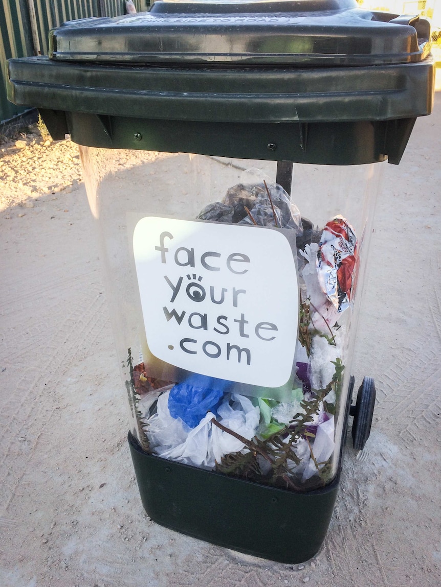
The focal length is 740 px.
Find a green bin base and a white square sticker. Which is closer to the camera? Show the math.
Green bin base: at (234, 508), depth: about 150.9 cm
White square sticker: at (219, 299), depth: about 136.2 cm
Compare the depths: 136.2 < 150.9
Answer: white square sticker
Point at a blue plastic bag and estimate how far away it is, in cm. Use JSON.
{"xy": [196, 398], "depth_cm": 147.1}
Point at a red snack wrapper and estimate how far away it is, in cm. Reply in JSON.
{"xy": [337, 261], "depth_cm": 136.6}
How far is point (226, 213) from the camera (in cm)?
144.1
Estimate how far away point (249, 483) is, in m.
1.455
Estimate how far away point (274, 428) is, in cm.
144.4
